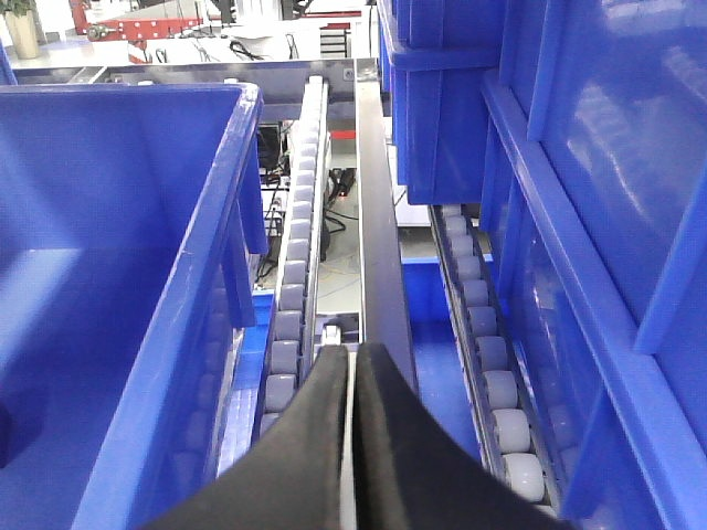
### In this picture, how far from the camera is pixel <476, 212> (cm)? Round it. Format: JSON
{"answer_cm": 65}

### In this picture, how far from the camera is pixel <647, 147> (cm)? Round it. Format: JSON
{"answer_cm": 24}

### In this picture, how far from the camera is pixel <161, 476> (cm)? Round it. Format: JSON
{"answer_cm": 24}

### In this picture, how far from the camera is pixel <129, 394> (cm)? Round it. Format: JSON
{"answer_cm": 22}

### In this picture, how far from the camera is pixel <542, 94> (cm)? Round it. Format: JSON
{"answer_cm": 37}

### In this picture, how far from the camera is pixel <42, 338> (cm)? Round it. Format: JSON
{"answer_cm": 47}

